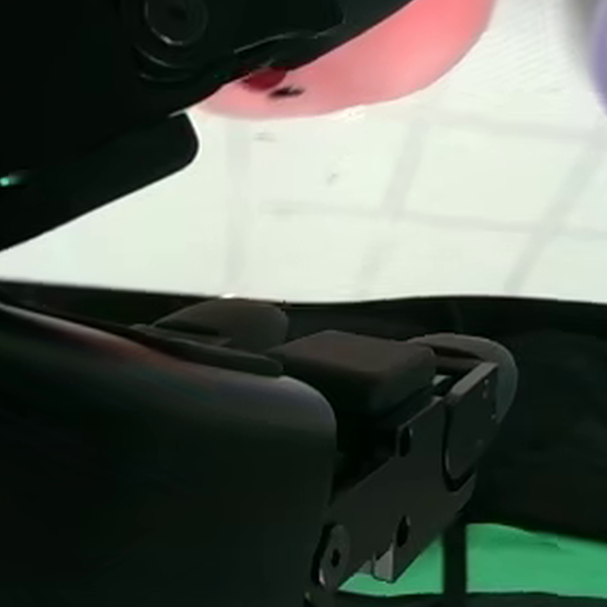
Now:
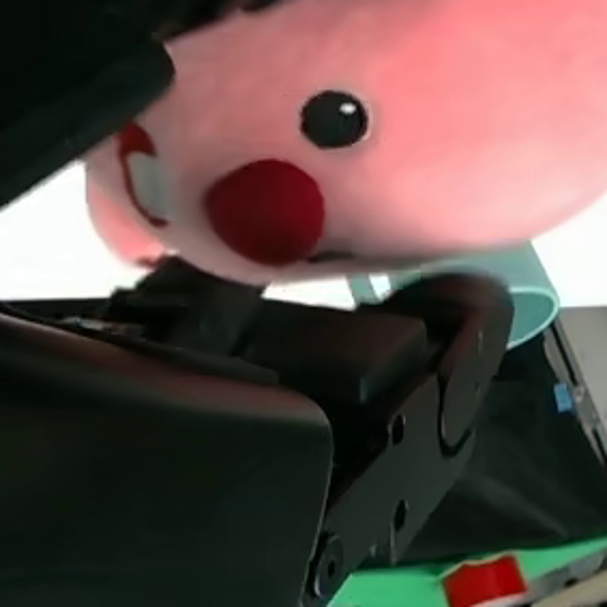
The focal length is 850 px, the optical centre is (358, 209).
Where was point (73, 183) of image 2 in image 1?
out of view
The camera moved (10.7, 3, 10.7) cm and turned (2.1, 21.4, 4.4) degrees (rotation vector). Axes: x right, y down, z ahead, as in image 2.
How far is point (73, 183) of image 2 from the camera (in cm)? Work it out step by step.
In image 1: out of view, so can't triangulate
Depth by eye ~ 40.1 cm
